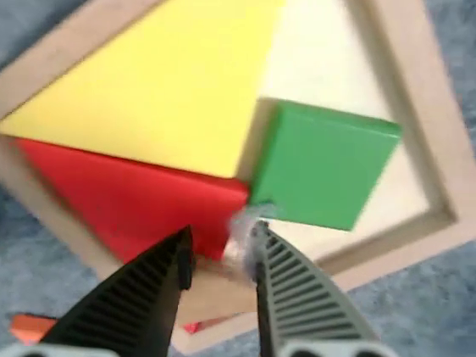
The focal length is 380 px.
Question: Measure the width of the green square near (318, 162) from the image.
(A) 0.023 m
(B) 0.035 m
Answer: B

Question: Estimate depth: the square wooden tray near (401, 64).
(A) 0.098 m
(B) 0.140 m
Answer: A

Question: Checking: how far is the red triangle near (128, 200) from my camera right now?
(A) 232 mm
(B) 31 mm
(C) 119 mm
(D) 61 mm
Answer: C

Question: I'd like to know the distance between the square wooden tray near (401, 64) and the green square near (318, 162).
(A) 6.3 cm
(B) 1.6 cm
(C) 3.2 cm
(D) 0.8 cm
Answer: C

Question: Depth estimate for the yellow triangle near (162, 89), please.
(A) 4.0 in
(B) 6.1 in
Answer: A

